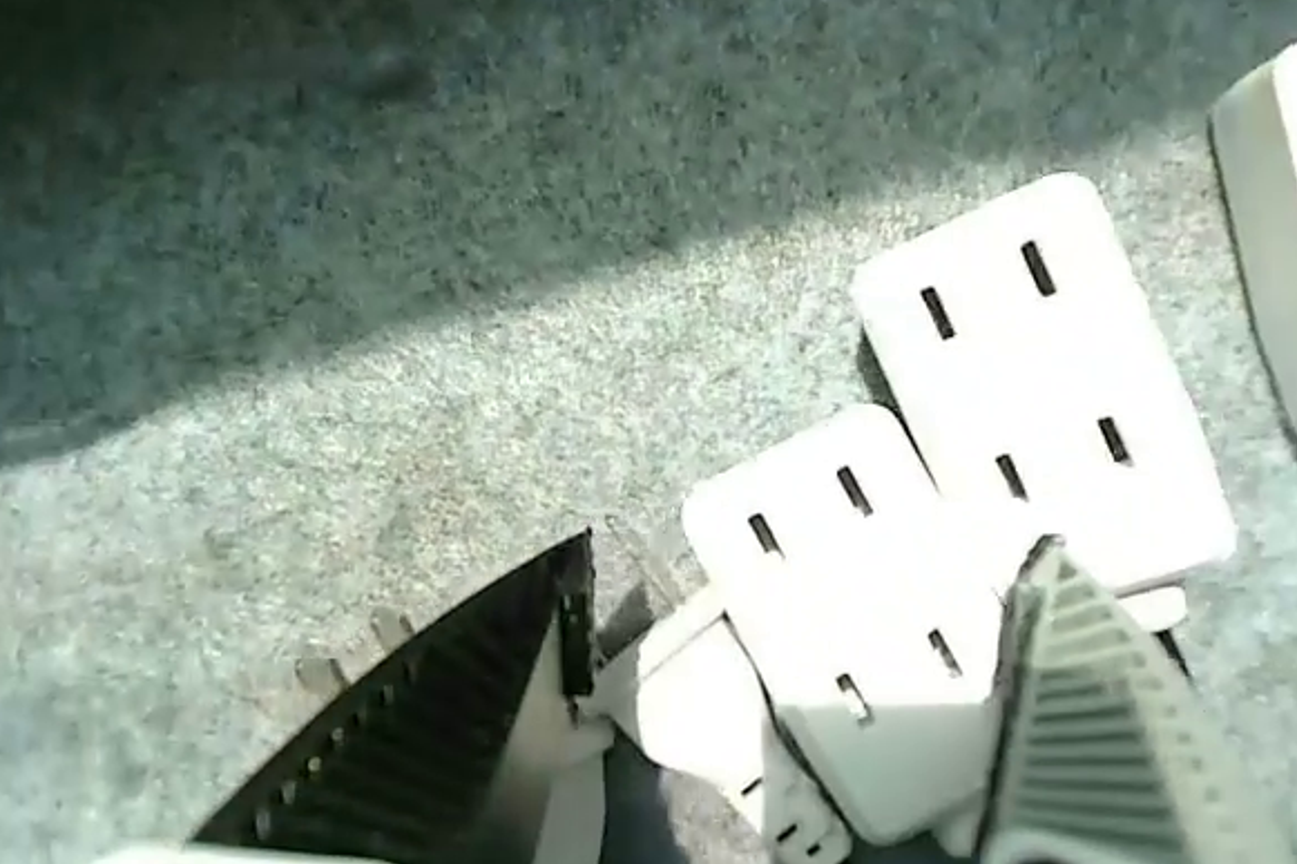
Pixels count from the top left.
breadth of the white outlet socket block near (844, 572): 2.9 cm
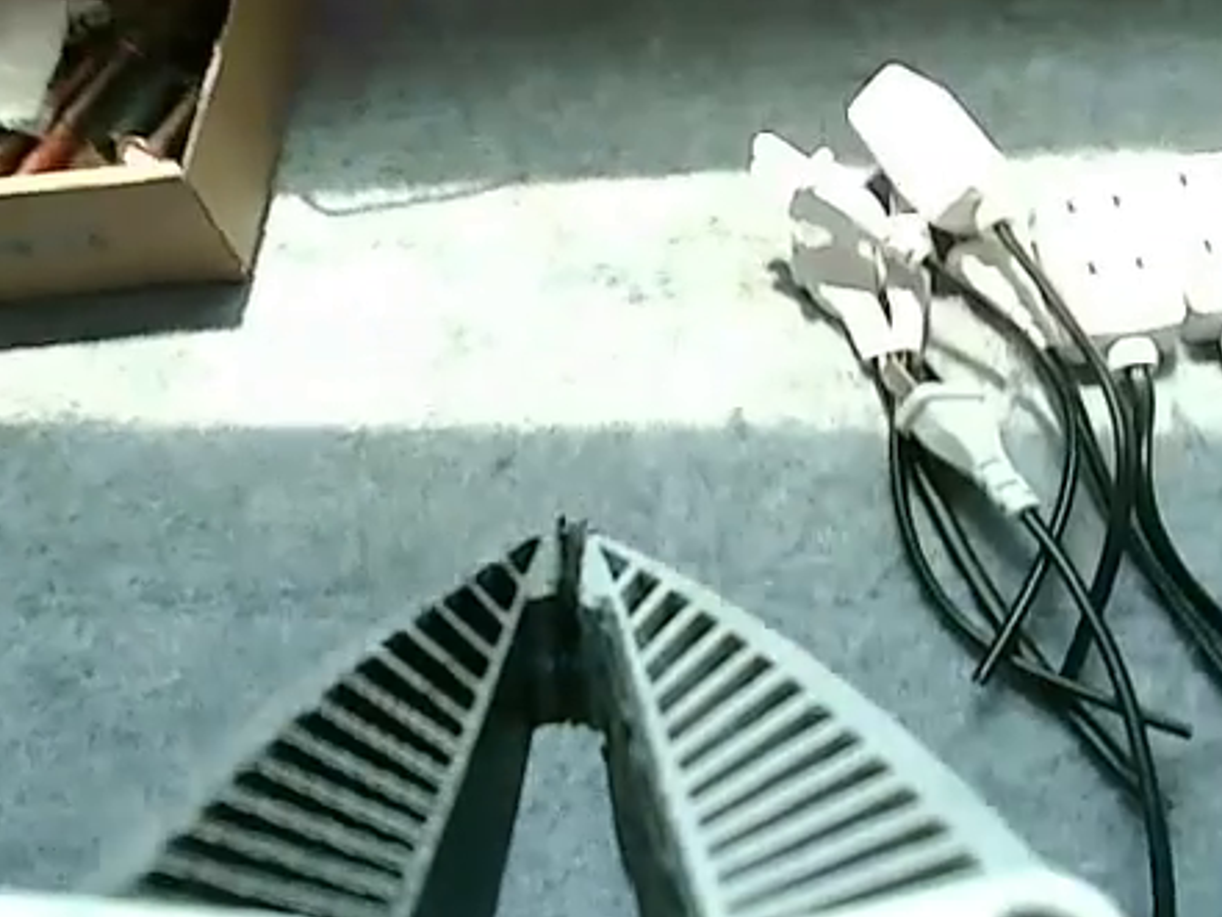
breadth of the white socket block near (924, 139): 2.5 cm
